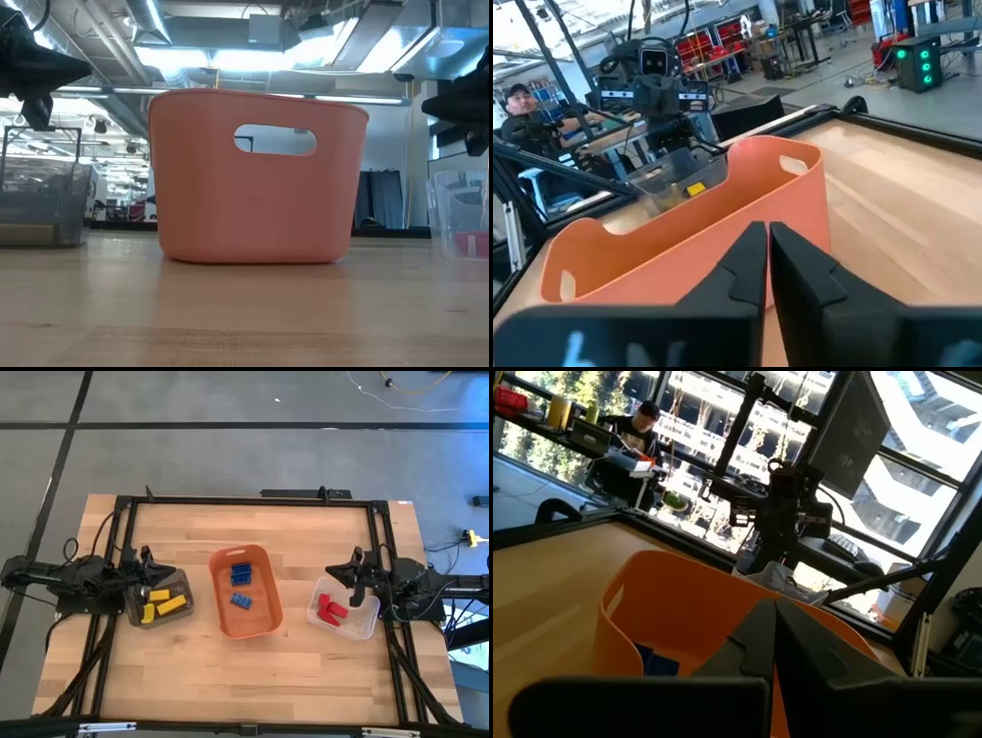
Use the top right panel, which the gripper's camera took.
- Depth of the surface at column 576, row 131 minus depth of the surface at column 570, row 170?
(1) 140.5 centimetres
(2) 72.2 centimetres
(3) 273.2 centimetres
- 1
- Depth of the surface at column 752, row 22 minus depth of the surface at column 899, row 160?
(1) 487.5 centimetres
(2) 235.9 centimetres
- 1
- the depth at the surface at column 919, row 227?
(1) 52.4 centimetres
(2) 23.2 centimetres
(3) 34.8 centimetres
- 3
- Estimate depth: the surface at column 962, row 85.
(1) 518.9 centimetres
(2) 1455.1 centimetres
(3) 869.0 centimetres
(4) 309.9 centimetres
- 4
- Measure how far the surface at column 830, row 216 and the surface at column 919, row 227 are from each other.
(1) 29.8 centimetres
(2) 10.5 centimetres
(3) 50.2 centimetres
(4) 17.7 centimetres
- 2
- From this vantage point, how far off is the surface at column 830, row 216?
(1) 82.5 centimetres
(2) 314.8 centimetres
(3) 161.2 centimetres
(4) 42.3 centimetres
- 4
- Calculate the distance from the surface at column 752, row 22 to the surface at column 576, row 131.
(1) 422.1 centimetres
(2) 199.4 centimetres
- 1
